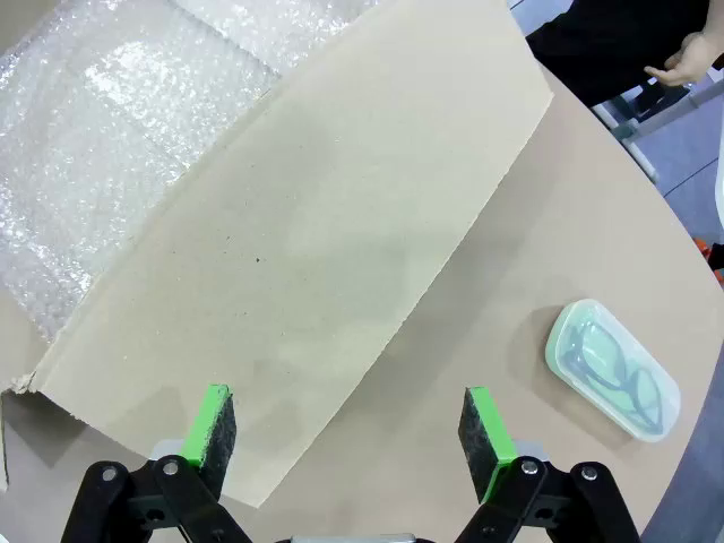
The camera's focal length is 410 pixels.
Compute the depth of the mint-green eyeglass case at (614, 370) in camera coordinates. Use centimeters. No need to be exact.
27
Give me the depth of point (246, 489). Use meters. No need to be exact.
0.19
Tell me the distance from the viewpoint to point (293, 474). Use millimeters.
233
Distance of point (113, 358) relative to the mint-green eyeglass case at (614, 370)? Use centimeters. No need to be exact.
32
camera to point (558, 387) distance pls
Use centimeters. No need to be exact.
28
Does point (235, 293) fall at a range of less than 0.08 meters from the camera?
No
